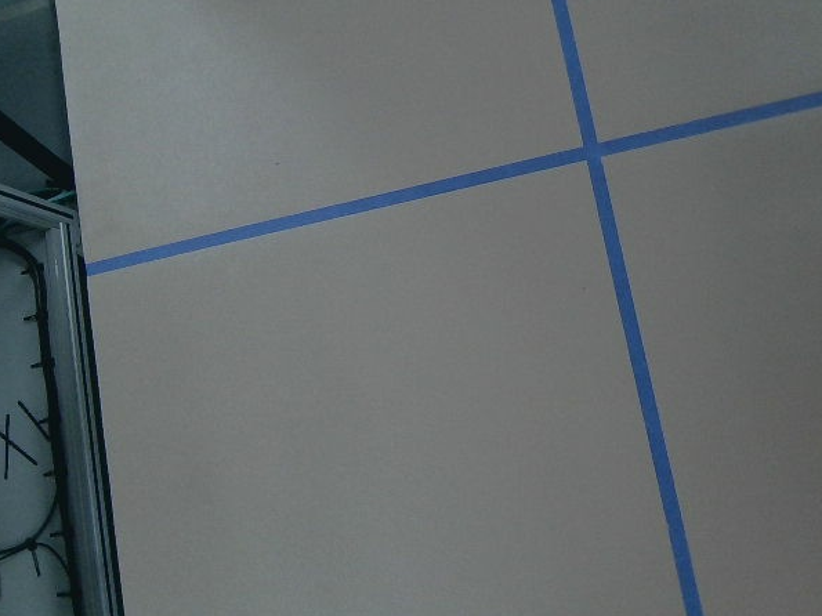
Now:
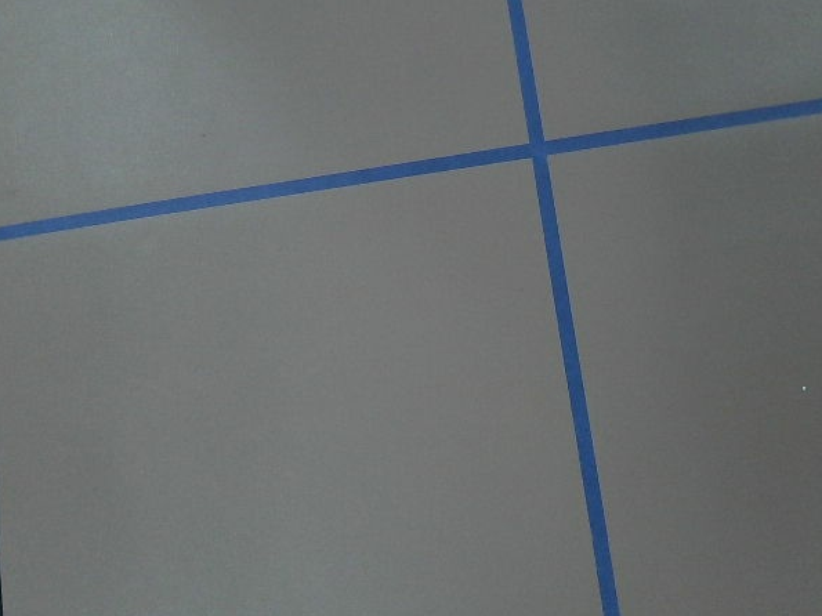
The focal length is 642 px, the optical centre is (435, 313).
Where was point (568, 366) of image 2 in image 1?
[634, 360]
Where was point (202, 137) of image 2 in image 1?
[275, 165]
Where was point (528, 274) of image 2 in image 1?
[589, 273]
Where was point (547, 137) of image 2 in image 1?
[600, 139]
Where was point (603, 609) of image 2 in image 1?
[682, 597]
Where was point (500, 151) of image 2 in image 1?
[555, 156]
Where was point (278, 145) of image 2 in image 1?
[345, 167]
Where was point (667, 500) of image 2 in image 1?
[742, 488]
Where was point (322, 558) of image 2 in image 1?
[407, 552]
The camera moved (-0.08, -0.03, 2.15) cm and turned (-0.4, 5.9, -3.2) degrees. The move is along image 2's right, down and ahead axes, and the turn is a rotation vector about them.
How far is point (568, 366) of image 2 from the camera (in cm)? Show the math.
Same point in image 1: (634, 360)
Lens distortion: small
Without the rotation = (634, 360) rotated by (0.4, -5.9, 3.2) degrees = (561, 363)
Parallax in x = 561 - 568 = -7 px, too small to triangulate
Estimated depth ~ 41.8 cm
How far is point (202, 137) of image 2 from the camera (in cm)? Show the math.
Same point in image 1: (275, 165)
Lens distortion: small
Without the rotation = (275, 165) rotated by (0.4, -5.9, 3.2) degrees = (211, 145)
Parallax in x = 211 - 202 = 9 px, too small to triangulate
Estimated depth ~ 45.0 cm
